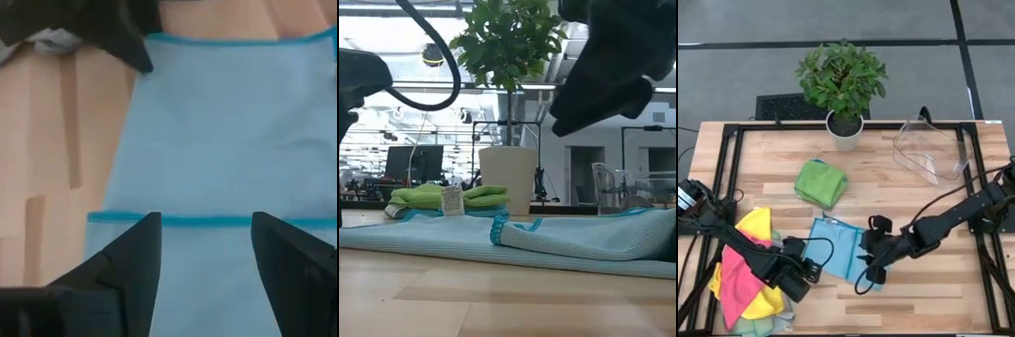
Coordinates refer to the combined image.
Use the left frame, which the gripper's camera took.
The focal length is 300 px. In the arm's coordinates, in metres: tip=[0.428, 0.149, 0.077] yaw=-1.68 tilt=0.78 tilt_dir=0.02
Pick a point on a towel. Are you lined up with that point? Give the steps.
Towel: pixel (233, 131)
Where the gripper would land if it went straight down: (212, 256)
Gap right in the picture ≈ 0.019 m
Gap up in the picture ≈ 0.090 m
Picture right, in the arm's axes = (cos(yaw), sin(yaw)) = (cos(-1.68), sin(-1.68)) = (-0.109, -0.994)
Picture up, in the arm's axes = (-sin(yaw), cos(yaw)) = (0.994, -0.109)
Move = gap right × picture right + gap up × picture up = 0.019 × (-0.109, -0.994) + 0.090 × (0.994, -0.109) = (0.087, -0.029) m
New position = tip + move = (0.428, 0.149) + (0.087, -0.029) = (0.515, 0.120) m
Length of the move = √(0.087² + (-0.029)²) = 0.092 m
Lined up (within 0.02 m)? 0.092 ≥ 0.02, so no
